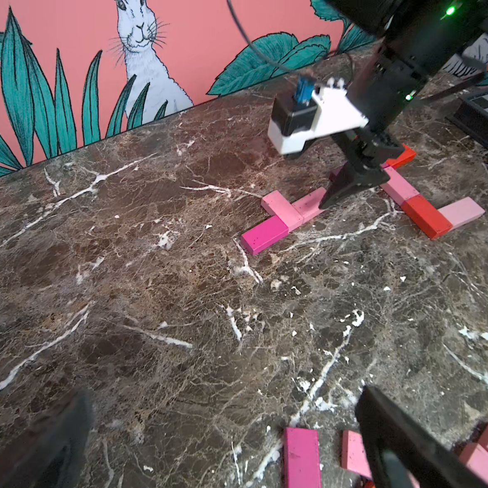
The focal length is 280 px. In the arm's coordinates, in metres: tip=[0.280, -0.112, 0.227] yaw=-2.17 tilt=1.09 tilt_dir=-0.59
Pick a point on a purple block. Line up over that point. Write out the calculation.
Purple block: at (269, 232)
Where the gripper would land: (227, 437)
Error right in the picture: about 0.061 m
Error up in the picture: about 0.218 m
Picture right, in the arm's axes = (cos(yaw), sin(yaw)) = (cos(-2.17), sin(-2.17)) = (-0.564, -0.826)
Picture up, in the arm's axes = (-sin(yaw), cos(yaw)) = (0.826, -0.564)
Move = error right * picture right + error up * picture up = 0.061 * (-0.564, -0.826) + 0.218 * (0.826, -0.564) = (0.146, -0.173) m
Target = tip + move = (0.280, -0.112) + (0.146, -0.173) = (0.426, -0.285) m
Length of the move = sqrt(0.146^2 + (-0.173)^2) = 0.226 m
Lined up before moving (within 0.02 m)? 0.226 >= 0.02, so no
